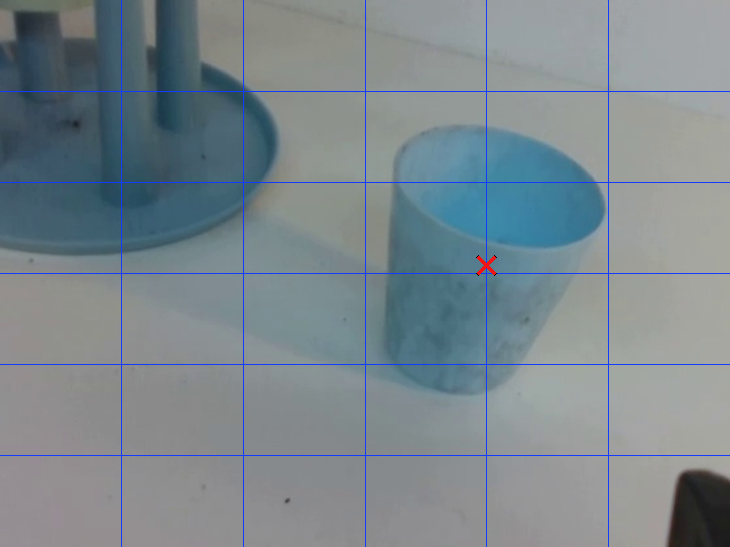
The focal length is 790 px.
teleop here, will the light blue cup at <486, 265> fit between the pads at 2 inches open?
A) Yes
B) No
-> B)
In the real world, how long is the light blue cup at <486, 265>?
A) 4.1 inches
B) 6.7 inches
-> A)
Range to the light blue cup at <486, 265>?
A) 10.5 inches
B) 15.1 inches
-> A)
